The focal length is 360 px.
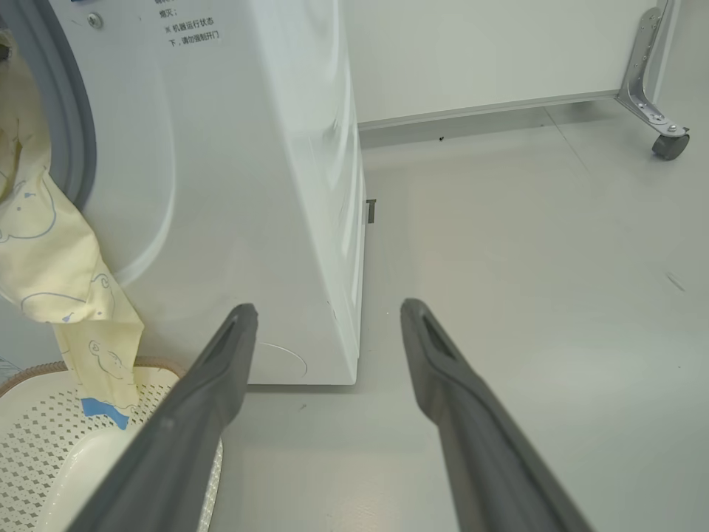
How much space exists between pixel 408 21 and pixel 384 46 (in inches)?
2.40

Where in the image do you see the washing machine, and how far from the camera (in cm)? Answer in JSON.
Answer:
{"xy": [242, 185], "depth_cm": 25.1}

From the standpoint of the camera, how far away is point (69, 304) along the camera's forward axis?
29.4 centimetres

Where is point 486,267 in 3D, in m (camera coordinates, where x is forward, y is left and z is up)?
(0.626, -0.222, -0.003)

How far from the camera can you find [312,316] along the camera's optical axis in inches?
14.32

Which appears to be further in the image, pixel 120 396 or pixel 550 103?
pixel 550 103

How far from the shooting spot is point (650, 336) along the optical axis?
0.502 m

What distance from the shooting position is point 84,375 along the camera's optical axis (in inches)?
15.60

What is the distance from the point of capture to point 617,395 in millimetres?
455

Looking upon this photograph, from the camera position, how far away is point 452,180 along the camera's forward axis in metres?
0.801

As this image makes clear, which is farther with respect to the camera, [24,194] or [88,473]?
[88,473]

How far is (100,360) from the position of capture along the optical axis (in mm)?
389

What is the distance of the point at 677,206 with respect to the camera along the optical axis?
2.157ft

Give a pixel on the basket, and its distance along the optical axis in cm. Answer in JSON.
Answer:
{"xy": [7, 459], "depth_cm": 40.8}

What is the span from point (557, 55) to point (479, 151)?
23.4 centimetres

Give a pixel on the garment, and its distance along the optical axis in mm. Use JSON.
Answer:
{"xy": [29, 244], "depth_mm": 271}

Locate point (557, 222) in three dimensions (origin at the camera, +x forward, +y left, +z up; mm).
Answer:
(672, -367, 78)

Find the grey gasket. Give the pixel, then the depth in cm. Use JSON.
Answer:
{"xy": [74, 133], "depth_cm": 24.6}

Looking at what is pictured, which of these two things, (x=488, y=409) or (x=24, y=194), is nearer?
(x=488, y=409)

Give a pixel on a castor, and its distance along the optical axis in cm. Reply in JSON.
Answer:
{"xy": [670, 142], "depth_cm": 71.8}

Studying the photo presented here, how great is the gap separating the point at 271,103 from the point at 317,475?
0.413m

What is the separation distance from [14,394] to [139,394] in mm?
155
